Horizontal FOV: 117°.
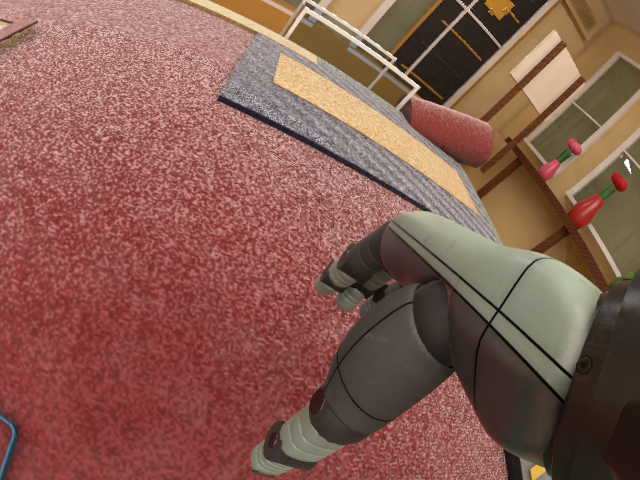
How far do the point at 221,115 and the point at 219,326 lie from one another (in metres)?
0.393

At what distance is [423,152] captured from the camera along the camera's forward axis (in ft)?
3.595

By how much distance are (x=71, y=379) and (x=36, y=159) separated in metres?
0.264

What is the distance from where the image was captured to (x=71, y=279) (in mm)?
234

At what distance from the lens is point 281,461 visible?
0.117m

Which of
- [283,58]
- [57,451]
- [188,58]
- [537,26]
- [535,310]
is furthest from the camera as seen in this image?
[537,26]

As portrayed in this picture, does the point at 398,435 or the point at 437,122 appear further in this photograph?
the point at 437,122

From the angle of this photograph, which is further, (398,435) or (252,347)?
(398,435)

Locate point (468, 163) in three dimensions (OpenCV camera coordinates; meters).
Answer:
(0.757, -0.390, 1.441)

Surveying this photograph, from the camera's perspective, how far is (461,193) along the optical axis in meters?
1.099

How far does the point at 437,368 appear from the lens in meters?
0.083

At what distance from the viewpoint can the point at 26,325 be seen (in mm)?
182

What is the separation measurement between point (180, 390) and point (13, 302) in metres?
0.182

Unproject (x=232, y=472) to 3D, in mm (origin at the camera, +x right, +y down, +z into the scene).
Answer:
(-80, 212, 223)

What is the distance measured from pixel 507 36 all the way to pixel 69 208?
3.498 meters

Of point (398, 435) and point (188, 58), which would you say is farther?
point (188, 58)

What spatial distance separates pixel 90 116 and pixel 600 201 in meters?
2.886

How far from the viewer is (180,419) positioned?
22.9 cm

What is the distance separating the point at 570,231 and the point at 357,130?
2094mm

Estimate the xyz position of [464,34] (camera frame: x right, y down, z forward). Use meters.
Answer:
(1.360, -1.933, 2.283)

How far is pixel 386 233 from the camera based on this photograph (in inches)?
5.72

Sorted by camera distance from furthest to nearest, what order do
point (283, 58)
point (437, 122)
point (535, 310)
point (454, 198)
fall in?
point (437, 122)
point (454, 198)
point (283, 58)
point (535, 310)

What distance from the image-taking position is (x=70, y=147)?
0.984 ft
